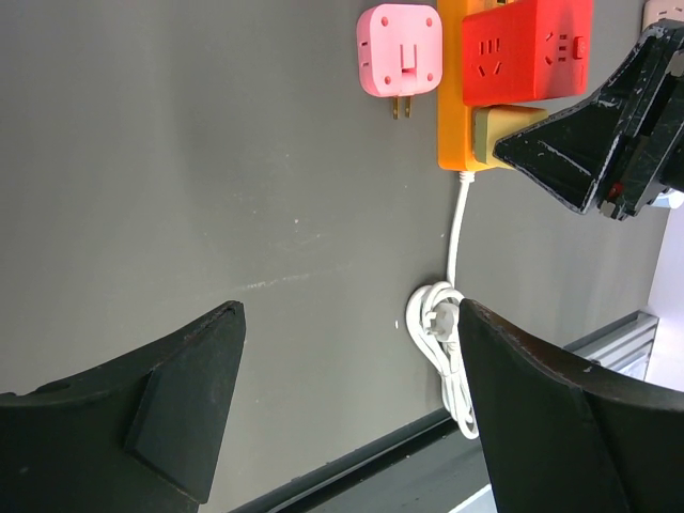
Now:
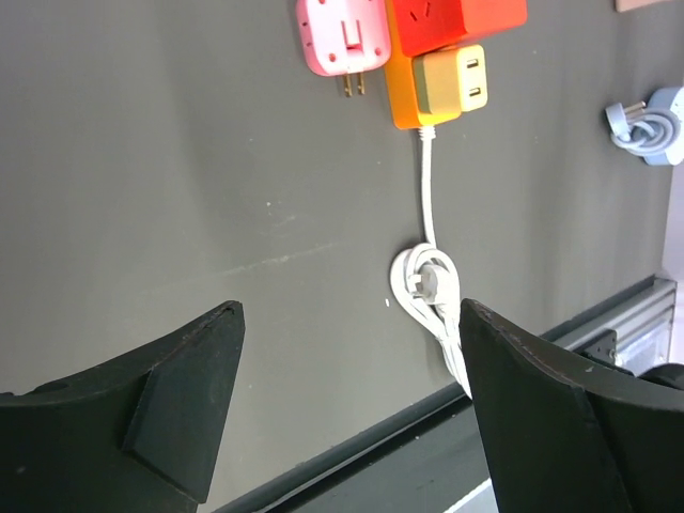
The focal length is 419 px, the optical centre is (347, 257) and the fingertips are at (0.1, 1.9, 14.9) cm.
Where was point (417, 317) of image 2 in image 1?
[426, 352]
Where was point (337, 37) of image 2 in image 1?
[394, 60]
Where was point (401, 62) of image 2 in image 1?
[457, 106]
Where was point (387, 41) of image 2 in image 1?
[439, 66]
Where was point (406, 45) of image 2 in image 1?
[467, 94]
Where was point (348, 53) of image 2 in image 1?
[403, 77]
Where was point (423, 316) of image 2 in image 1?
[432, 352]
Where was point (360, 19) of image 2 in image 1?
[418, 44]
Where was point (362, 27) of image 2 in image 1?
[419, 51]
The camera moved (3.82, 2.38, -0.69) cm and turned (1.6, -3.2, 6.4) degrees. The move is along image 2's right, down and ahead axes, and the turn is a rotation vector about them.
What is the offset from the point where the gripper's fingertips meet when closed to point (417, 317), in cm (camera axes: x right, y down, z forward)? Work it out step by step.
In image 1: (426, 352)
Lens distortion: small
With the camera's turn undone = (426, 352) rotated by (-1.6, 3.2, -6.4) degrees = (462, 355)
Parallax in x = 462 - 417 = 45 px
Pixels from centre = 462 - 347 = 115 px
Depth = (focal length * move right - pixels from centre * move ahead) / parallax = (419 * 3.82 - 115 * (-0.69)) / 45 = (1600.58 - (-79.35)) / 45 = 1679.93 / 45 = 37.3 cm
Right of the camera = (x - centre x) * depth / focal length = (417 - 347) * 37.3 / 419 = 6.2 cm
Down from the camera = (y - centre y) * depth / focal length = (317 - 257) * 37.3 / 419 = 5.3 cm
From the fingertips = (right, down, depth) - fingertips = (6.2, 5.3, 37.3) - (0.1, 1.9, 14.9) = (6.1, 3.4, 22.4) cm
Between the fingers? no
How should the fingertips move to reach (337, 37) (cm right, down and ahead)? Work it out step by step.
In image 1: (394, 60)
Lens distortion: small
With the camera's turn undone = (394, 60) rotated by (-1.6, 3.2, -6.4) degrees = (396, 68)
Parallax in x = 396 - 337 = 59 px
Pixels from centre = 396 - 347 = 49 px
Depth = (focal length * move right - pixels from centre * move ahead) / parallax = (419 * 3.82 - 49 * (-0.69)) / 59 = (1600.58 - (-33.81)) / 59 = 1634.39 / 59 = 27.7 cm
Right of the camera = (x - centre x) * depth / focal length = (337 - 347) * 27.7 / 419 = -0.7 cm
Down from the camera = (y - centre y) * depth / focal length = (37 - 257) * 27.7 / 419 = -14.5 cm
From the fingertips = (right, down, depth) - fingertips = (-0.7, -14.5, 27.7) - (0.1, 1.9, 14.9) = (-0.8, -16.4, 12.8) cm
Between the fingers? no
